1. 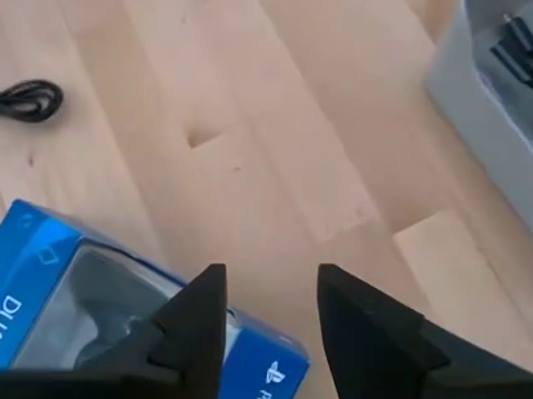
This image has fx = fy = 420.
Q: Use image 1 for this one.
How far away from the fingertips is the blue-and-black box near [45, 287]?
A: 16.1 cm
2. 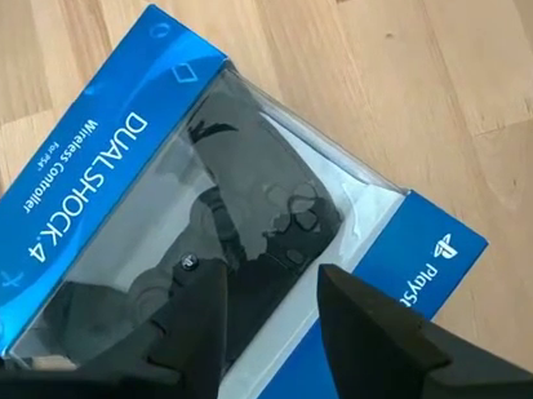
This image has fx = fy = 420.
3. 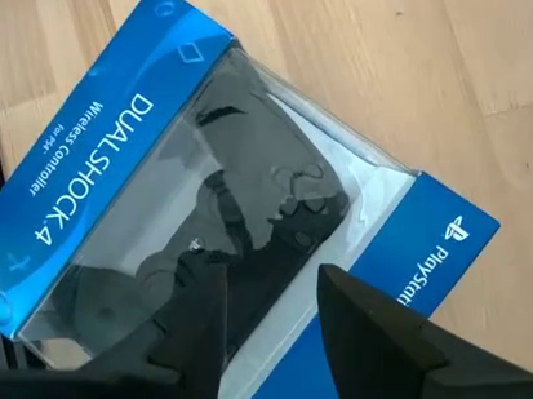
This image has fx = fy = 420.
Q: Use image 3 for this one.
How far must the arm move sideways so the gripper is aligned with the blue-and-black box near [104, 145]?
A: 7.1 cm left
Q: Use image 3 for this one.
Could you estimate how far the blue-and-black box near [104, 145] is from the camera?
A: 18.7 cm
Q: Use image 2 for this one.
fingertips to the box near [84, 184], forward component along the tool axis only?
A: 8.6 cm
